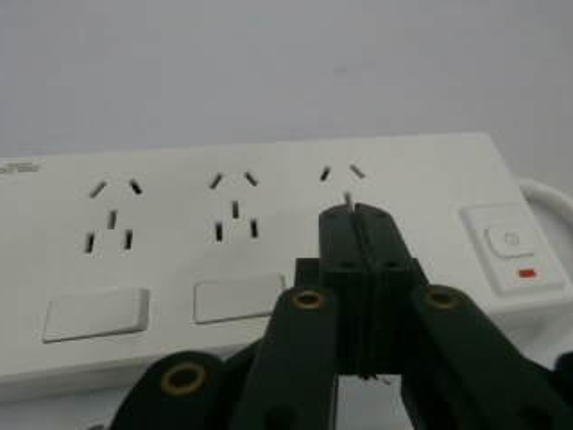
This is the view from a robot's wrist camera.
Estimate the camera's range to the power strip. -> 5.2 inches.
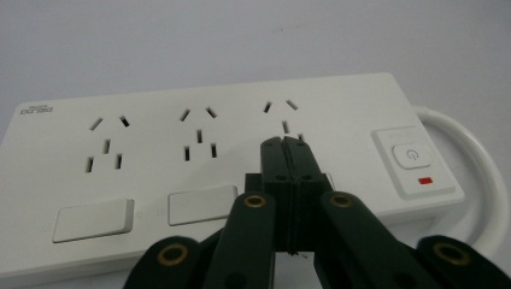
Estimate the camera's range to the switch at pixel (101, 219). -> 4.1 inches.
